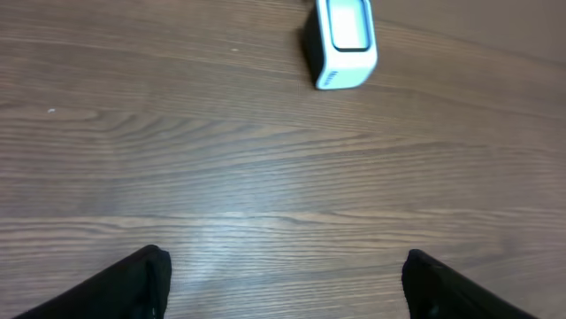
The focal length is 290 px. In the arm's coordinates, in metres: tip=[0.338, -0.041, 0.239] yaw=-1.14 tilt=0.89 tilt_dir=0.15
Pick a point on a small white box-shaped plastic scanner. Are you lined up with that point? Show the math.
Small white box-shaped plastic scanner: pixel (339, 35)
Where the gripper would land if lowered vertically: (206, 270)
Error right in the picture ≈ 0.141 m
Error up in the picture ≈ 0.311 m
Picture right, in the arm's axes = (cos(yaw), sin(yaw)) = (cos(-1.14), sin(-1.14)) = (0.418, -0.909)
Picture up, in the arm's axes = (-sin(yaw), cos(yaw)) = (0.909, 0.418)
Move = error right × picture right + error up × picture up = 0.141 × (0.418, -0.909) + 0.311 × (0.909, 0.418) = (0.342, 0.002) m
Goal = tip + move = (0.338, -0.041) + (0.342, 0.002) = (0.680, -0.039) m
Length of the move = √(0.342² + 0.002²) = 0.342 m
Lined up (within 0.02 m)? 0.342 ≥ 0.02, so no
